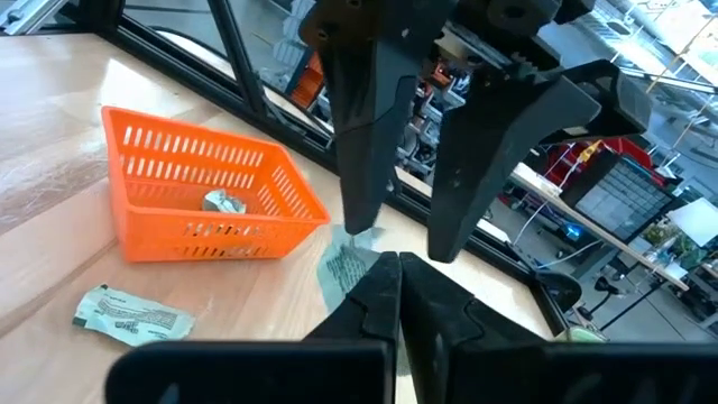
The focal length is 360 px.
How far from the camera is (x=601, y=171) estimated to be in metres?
2.082

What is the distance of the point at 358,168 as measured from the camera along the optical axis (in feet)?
0.391

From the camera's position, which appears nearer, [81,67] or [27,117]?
[27,117]

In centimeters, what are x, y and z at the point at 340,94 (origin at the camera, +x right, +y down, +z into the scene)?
(-0.8, -3.9, 13.1)

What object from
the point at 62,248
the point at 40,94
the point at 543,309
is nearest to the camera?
the point at 62,248

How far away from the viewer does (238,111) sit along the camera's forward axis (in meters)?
0.486

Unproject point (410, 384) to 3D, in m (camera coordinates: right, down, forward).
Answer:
(0.038, 0.142, 0.286)

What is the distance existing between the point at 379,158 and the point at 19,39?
449 mm

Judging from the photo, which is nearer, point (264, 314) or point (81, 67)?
point (264, 314)

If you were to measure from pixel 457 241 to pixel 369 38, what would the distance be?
0.249ft

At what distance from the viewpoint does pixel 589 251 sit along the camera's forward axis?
268.6 centimetres

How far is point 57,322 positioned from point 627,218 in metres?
2.654

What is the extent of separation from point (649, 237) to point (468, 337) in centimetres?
285.9

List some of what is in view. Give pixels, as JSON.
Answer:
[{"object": "sachet", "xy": [357, 249]}]

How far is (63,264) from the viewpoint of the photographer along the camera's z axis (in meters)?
0.212

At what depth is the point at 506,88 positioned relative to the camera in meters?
0.143

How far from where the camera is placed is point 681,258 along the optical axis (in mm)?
2301

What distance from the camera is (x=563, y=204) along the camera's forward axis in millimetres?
2169
